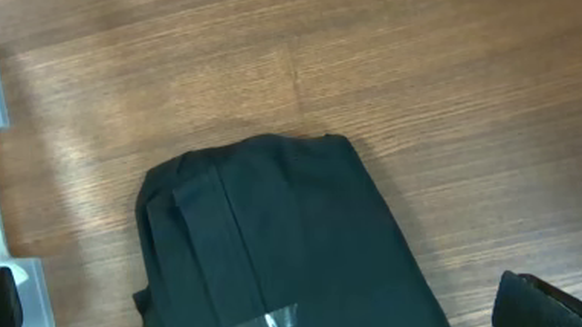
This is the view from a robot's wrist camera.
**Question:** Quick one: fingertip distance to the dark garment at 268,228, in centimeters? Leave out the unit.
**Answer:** 22.4

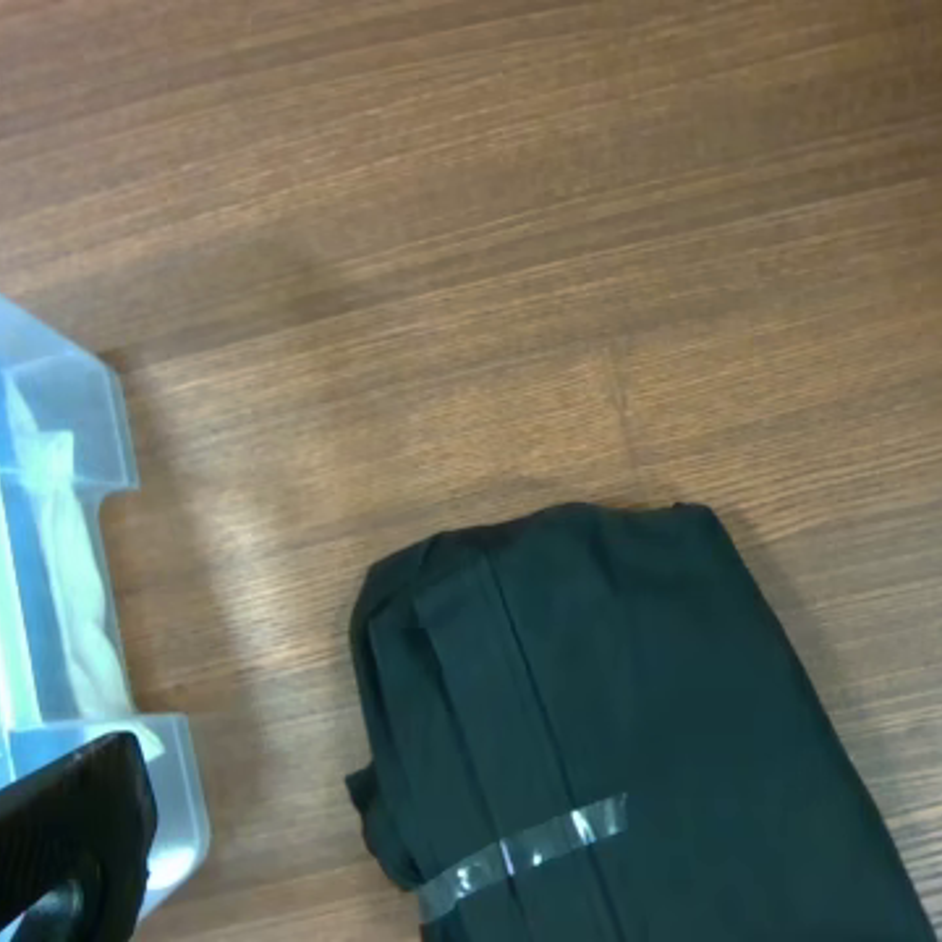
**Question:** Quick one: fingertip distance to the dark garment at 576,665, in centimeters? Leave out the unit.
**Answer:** 22.2

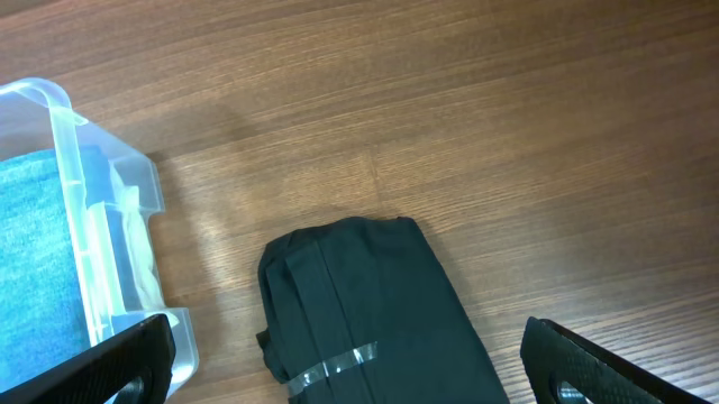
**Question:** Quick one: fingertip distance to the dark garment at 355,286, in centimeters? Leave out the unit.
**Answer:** 22.4

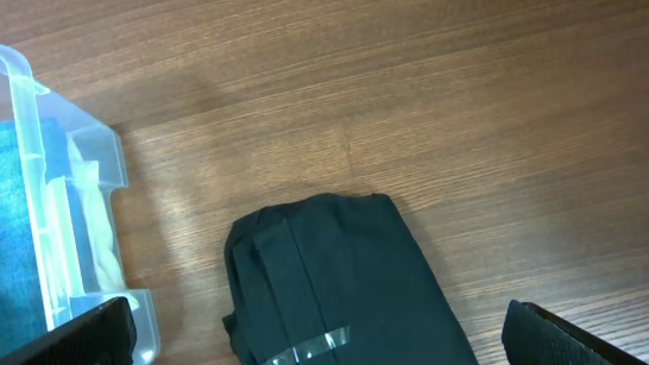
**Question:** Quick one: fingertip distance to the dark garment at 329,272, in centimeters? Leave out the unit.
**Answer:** 22.4

